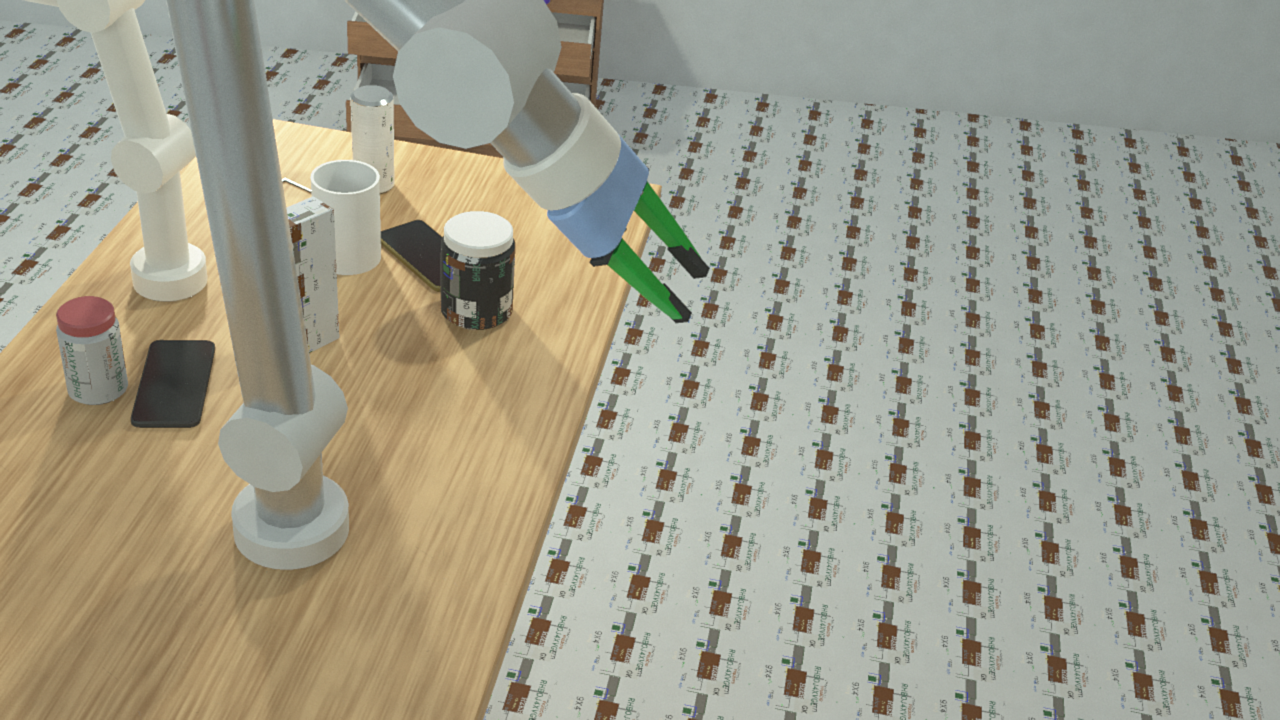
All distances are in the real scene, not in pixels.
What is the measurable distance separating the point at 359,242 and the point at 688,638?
3.700 feet

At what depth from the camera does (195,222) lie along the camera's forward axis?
1.83m

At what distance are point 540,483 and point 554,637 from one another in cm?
111.7

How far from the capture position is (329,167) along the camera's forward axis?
5.773ft

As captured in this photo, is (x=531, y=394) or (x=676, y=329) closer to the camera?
(x=531, y=394)

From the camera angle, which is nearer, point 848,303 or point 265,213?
point 265,213

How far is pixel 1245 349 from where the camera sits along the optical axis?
346.3 centimetres

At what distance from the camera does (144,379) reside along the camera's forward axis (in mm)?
1570

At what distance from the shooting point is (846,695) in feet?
8.26

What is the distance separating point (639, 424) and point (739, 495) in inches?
10.97

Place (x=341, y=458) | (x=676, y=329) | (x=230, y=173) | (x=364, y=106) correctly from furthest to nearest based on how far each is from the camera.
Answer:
(x=676, y=329) → (x=364, y=106) → (x=341, y=458) → (x=230, y=173)

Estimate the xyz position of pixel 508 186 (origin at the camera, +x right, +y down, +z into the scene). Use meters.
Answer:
(-0.175, -0.231, 1.968)

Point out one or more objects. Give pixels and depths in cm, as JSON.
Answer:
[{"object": "phone", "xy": [416, 250], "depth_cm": 181.2}, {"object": "mug", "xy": [351, 212], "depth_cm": 172.1}]

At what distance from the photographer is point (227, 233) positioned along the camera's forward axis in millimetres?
1189

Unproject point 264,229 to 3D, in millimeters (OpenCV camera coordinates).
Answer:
(-303, -105, 1193)

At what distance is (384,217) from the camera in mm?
1880

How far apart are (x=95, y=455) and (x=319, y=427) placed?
307 mm

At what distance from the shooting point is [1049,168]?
4.09m
